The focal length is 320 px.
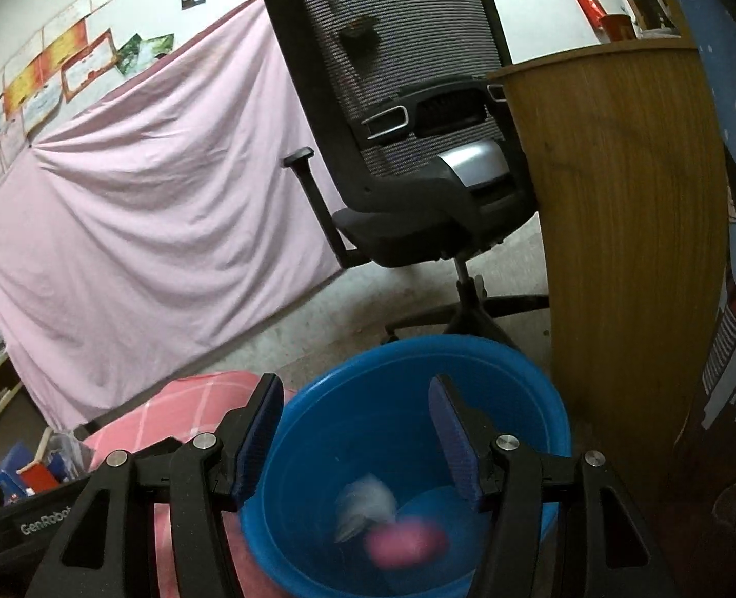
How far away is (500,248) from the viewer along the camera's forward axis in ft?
4.547

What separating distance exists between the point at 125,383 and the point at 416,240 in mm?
1254

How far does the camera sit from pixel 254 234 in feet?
3.336

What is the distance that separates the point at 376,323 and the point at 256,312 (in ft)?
1.545

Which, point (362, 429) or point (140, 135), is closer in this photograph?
point (362, 429)

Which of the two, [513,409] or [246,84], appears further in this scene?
[246,84]

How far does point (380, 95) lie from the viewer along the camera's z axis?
43.1 cm

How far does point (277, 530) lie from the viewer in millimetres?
196

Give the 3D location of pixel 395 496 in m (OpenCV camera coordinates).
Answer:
(0.041, 0.277, 0.380)

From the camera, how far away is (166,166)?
0.839 meters

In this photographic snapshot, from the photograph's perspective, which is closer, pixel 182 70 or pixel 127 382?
pixel 182 70

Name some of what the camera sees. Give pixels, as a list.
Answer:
- pale crumpled wad [362,509]

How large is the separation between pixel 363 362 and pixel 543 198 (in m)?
0.407

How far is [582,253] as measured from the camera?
0.434 meters

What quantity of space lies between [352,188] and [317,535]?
47.7cm

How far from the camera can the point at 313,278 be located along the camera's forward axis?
1.133 metres

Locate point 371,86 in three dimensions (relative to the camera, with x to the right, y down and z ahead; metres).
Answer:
(0.009, -0.338, 0.422)

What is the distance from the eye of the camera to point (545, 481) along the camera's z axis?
6.4cm
